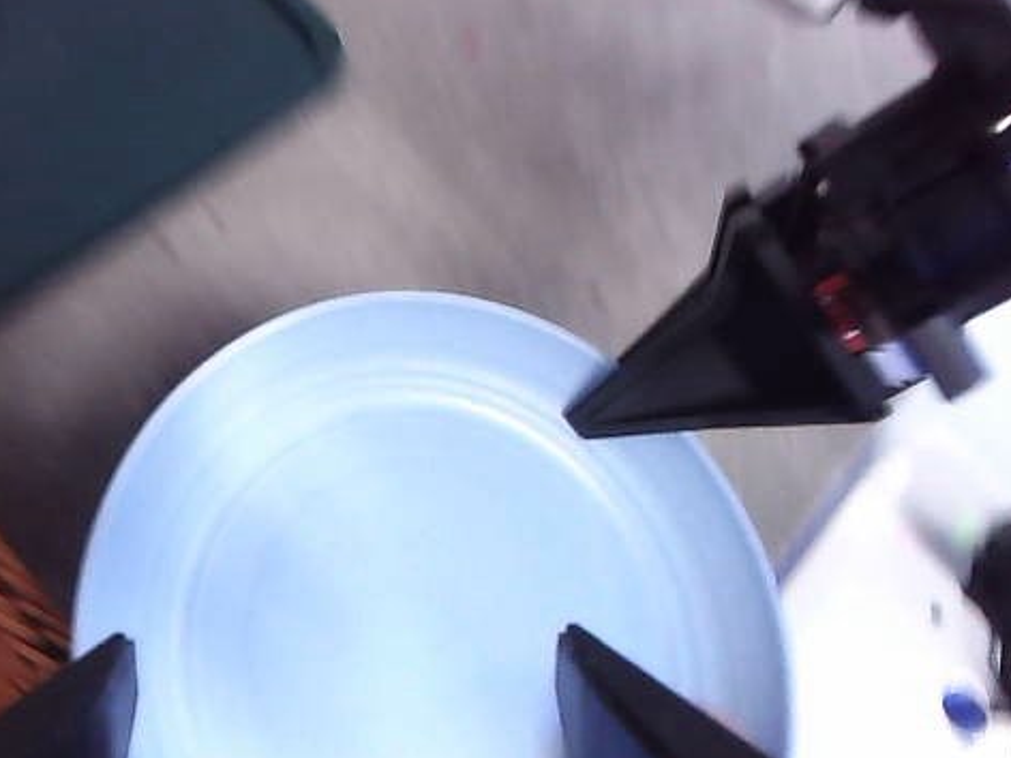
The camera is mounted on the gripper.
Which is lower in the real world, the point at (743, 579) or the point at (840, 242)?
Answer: the point at (743, 579)
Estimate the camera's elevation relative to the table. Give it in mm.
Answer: 335 millimeters
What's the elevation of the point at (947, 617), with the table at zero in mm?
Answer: 0 millimeters
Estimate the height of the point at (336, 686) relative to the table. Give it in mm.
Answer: 65 millimeters
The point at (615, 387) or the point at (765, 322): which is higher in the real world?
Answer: the point at (765, 322)
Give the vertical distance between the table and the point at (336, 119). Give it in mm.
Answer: 0 millimeters
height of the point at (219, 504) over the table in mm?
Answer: 77 millimeters
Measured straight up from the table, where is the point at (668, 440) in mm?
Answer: 98 millimeters
